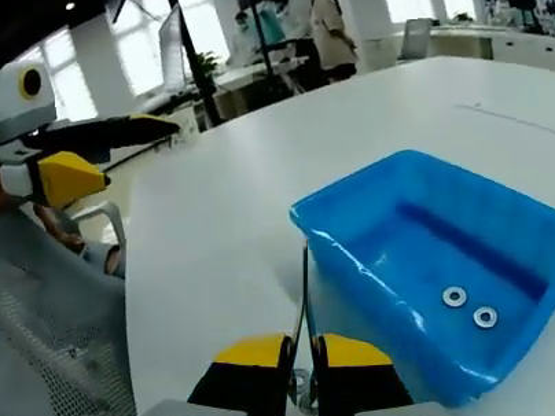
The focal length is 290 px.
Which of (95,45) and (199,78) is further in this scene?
(95,45)

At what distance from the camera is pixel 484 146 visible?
292 mm

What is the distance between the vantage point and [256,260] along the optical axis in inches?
9.85

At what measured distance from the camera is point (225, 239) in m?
0.29

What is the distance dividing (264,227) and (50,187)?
0.658ft

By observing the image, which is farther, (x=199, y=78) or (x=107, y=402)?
(x=199, y=78)

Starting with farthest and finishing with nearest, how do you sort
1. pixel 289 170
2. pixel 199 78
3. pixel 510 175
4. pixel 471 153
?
pixel 199 78, pixel 289 170, pixel 471 153, pixel 510 175

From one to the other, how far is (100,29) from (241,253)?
4.47m

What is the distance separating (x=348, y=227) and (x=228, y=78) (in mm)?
2269

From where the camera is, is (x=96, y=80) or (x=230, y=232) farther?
(x=96, y=80)

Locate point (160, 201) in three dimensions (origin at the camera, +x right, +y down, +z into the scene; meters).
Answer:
(-0.181, -0.009, 0.422)

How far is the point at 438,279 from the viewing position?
0.17 meters

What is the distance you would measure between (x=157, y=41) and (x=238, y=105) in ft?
6.28

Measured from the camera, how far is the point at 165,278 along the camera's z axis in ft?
0.86

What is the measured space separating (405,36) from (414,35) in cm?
10.0

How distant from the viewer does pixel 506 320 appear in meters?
0.12

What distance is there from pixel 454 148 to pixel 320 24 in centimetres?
203.4

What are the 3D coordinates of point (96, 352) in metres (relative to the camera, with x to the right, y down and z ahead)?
(-0.150, 0.119, 0.183)

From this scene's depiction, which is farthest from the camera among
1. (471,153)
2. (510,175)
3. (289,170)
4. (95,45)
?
(95,45)

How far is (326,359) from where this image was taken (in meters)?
0.08

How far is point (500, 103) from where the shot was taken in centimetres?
38.7

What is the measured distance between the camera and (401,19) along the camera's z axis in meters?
4.03

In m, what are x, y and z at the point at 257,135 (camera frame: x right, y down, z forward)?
(-0.040, -0.141, 0.553)
